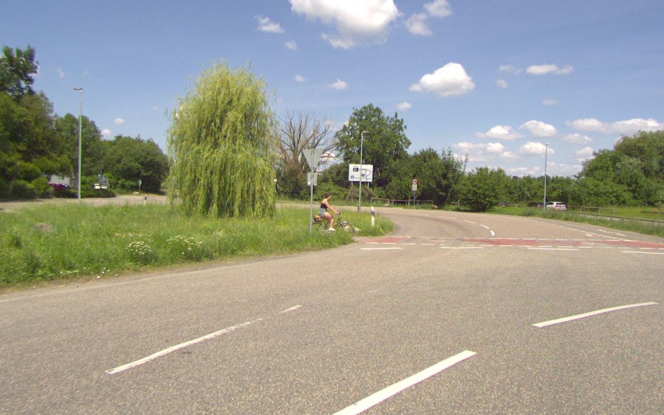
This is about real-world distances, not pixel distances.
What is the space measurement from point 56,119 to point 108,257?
1802 inches

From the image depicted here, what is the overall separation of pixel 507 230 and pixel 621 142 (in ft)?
234

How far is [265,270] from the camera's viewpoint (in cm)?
958

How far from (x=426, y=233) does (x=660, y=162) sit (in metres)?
75.6

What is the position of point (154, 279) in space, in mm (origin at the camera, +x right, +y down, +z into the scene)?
(-3231, 1257, 8044)

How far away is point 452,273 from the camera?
965 centimetres

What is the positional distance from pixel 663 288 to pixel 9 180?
46507mm

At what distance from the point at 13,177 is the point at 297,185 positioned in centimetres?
4178

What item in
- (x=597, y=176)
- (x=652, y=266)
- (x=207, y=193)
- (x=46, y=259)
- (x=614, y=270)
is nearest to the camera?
(x=46, y=259)

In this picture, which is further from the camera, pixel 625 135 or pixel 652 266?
pixel 625 135

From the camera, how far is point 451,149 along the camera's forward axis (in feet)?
161

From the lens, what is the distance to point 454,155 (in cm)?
4901

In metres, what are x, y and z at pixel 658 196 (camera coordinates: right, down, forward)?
(49.65, -1.56, 73.43)

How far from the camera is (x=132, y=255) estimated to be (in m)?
9.40

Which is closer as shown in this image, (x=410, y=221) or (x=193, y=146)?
(x=193, y=146)

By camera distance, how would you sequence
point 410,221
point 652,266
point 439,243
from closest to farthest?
point 652,266
point 439,243
point 410,221

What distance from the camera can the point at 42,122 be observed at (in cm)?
4484

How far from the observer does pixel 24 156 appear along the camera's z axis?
44179mm

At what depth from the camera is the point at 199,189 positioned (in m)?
25.8

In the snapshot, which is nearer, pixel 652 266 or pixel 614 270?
pixel 614 270

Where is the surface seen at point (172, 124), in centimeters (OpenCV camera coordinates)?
(-996, -493, 2756)

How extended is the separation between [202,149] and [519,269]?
795 inches

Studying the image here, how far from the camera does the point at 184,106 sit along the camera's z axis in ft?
87.0
